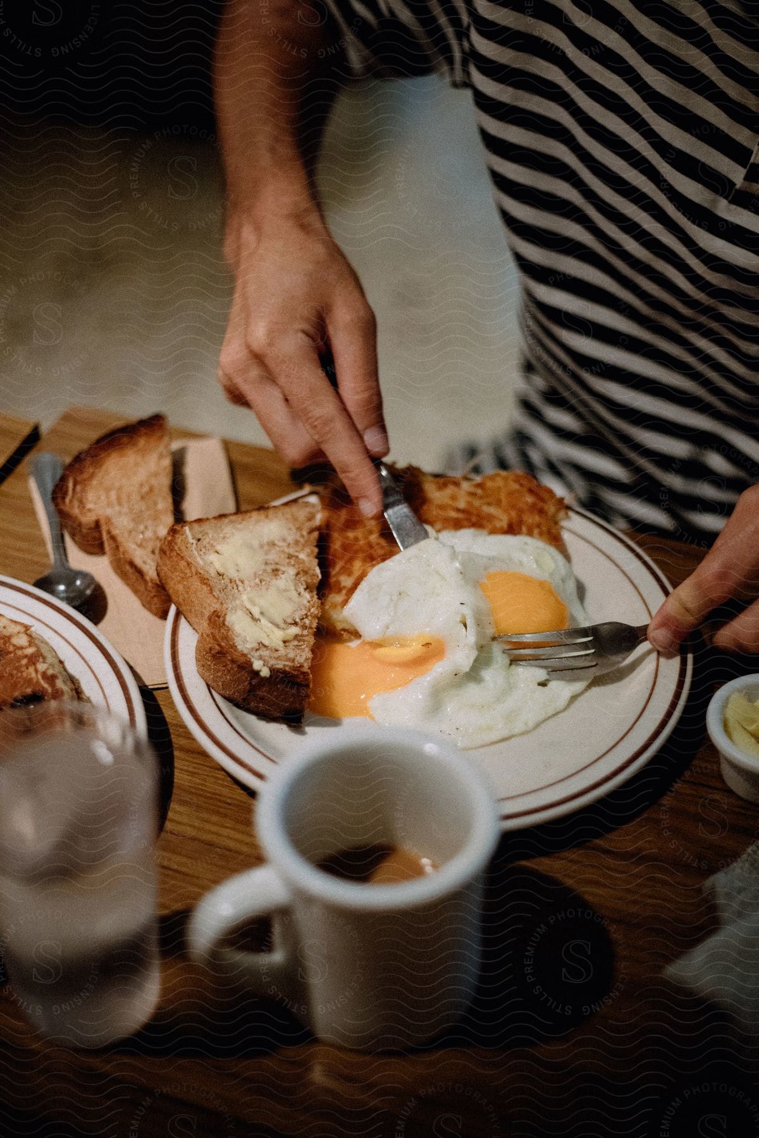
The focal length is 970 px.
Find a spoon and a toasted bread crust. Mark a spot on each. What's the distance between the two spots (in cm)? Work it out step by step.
Spoon: pixel (61, 569), depth ≈ 56.8 cm
Toasted bread crust: pixel (220, 634), depth ≈ 51.0 cm
Difference in the image plane ≈ 10.8 cm
Depth difference = 56.8 − 51.0 = 5.8 cm
Straight-line distance = √(difference in the image plane² + depth difference²) = √(10.8² + 5.8²) = 12.3 cm
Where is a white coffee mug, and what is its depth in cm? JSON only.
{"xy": [354, 922], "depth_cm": 32.1}
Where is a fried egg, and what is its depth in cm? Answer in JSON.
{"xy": [452, 638], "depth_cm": 47.2}
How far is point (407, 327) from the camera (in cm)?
65.1
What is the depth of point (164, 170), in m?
0.507
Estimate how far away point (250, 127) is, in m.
0.596
